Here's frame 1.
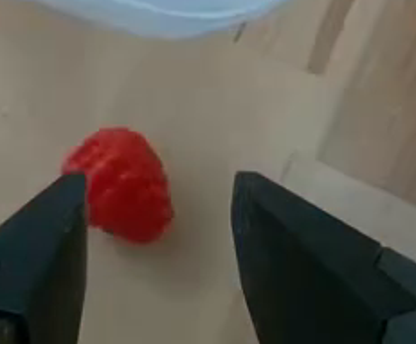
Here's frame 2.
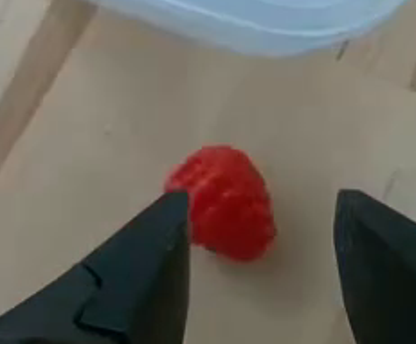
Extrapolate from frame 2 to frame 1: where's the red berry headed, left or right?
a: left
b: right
a
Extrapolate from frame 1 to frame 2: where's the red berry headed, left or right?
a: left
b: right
b
